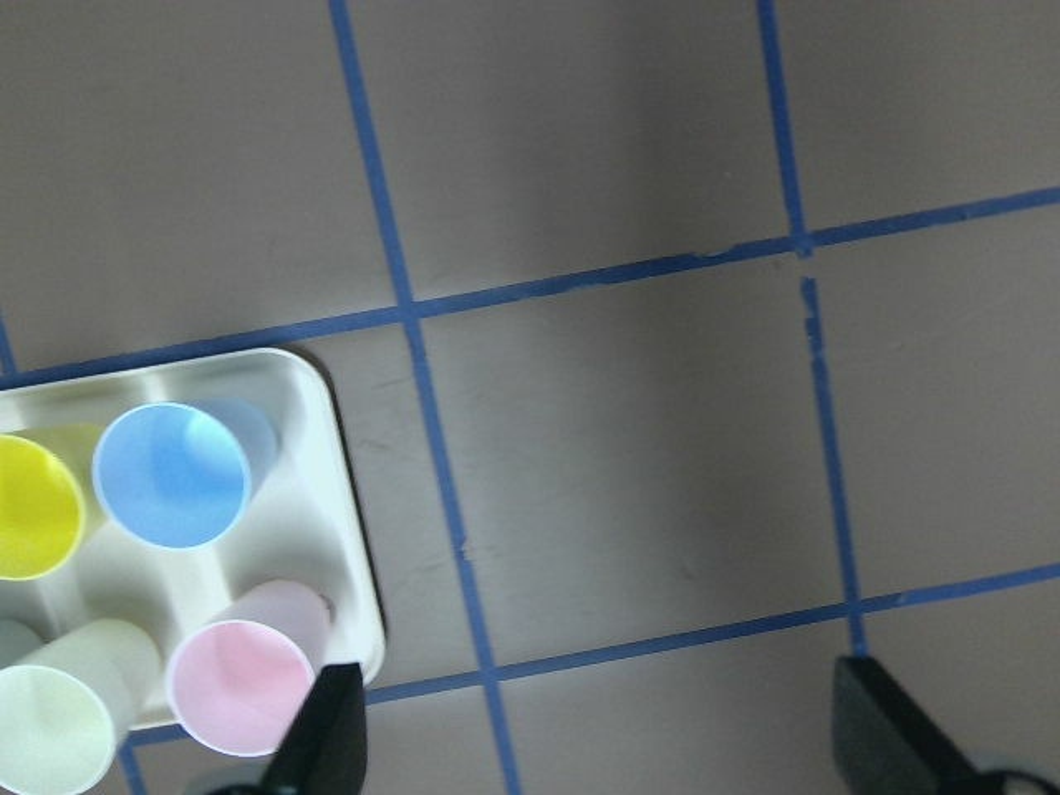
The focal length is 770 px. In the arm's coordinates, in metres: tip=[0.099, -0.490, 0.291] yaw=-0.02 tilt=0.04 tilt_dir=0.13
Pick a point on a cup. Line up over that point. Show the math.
Cup: at (240, 678)
Where the gripper would land: (540, 438)
Error right in the image ≈ -0.169 m
Error up in the image ≈ -0.119 m
Image right, in the arm's axes = (cos(yaw), sin(yaw)) = (cos(-0.02), sin(-0.02)) = (1.000, -0.020)
Image up, in the arm's axes = (-sin(yaw), cos(yaw)) = (0.020, 1.000)
Move = error right · image right + error up · image up = -0.169 · (1.000, -0.020) + (-0.119) · (0.020, 1.000) = (-0.171, -0.116) m
New position = tip + move = (0.099, -0.490) + (-0.171, -0.116) = (-0.072, -0.606) m
Distance to move = √((-0.171)² + (-0.116)²) = 0.207 m
Lined up before moving (within 0.02 m)? 0.207 ≥ 0.02, so no
